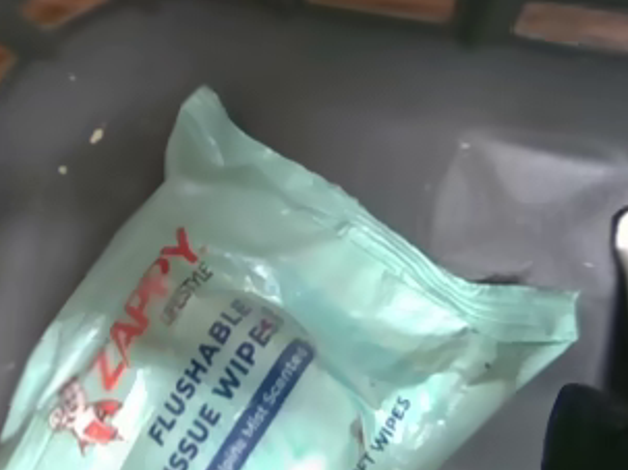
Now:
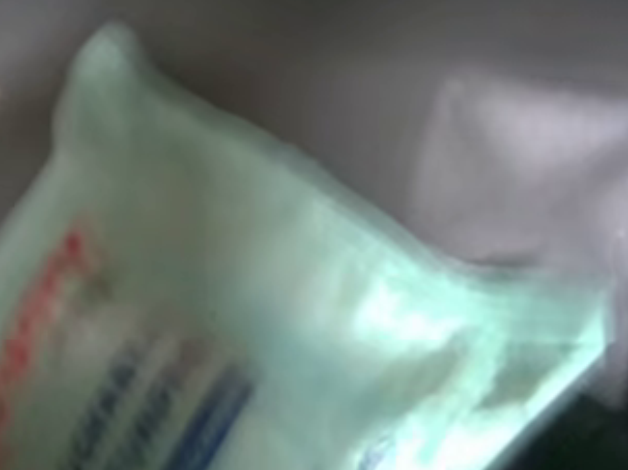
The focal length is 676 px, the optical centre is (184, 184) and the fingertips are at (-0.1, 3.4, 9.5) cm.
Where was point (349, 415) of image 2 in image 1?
[380, 385]
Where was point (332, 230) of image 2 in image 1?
[368, 250]
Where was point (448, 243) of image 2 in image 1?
[455, 264]
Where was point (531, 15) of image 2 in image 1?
[525, 91]
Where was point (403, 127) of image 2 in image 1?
[424, 172]
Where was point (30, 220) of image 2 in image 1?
[147, 222]
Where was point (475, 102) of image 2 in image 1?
[481, 155]
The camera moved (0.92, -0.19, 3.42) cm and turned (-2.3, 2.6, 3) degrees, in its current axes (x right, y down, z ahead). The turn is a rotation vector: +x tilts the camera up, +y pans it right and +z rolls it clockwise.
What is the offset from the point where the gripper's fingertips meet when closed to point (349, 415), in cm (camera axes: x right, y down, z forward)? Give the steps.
Match in image 1: (380, 385)
Lens distortion: small
Without the rotation = (380, 385) rotated by (2.3, -2.6, -3) degrees = (355, 344)
Shift in y = 344 - 415 = -71 px
Pixels from centre = 344 - 184 = 160 px
Depth = (focal length * move down - pixels from centre * move ahead) / shift = (676 * (-0.19) - 160 * 3.42) / (-71) = (-128.44 - 547.2) / (-71) = -675.64 / (-71) = 9.5 cm
Right of the camera = (x - centre x) * depth / focal length = (349 - 184) * 9.5 / 676 = 2.3 cm
Down from the camera = (y - centre y) * depth / focal length = (415 - 184) * 9.5 / 676 = 3.2 cm
From the fingertips = (right, down, depth) - fingertips = (2.3, 3.2, 9.5) - (-0.1, 3.4, 9.5) = (2.4, -0.2, 0.0) cm
Between the fingers? maybe
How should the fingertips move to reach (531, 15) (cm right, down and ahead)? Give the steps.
Match in image 1: (525, 91)
Lens distortion: small
Without the rotation = (525, 91) rotated by (2.3, -2.6, -3) degrees = (484, 49)
Shift in x = 484 - 531 = -47 px
Pixels from centre = 484 - 184 = 300 px
Depth = (focal length * move right - pixels from centre * move ahead) / shift = (676 * 0.92 - 300 * 3.42) / (-47) = (621.92 - 1026) / (-47) = -404.08 / (-47) = 8.6 cm
Right of the camera = (x - centre x) * depth / focal length = (531 - 184) * 8.6 / 676 = 4.4 cm
Down from the camera = (y - centre y) * depth / focal length = (15 - 184) * 8.6 / 676 = -2.1 cm
From the fingertips = (right, down, depth) - fingertips = (4.4, -2.1, 8.6) - (-0.1, 3.4, 9.5) = (4.5, -5.5, -0.9) cm
Between the fingers? no
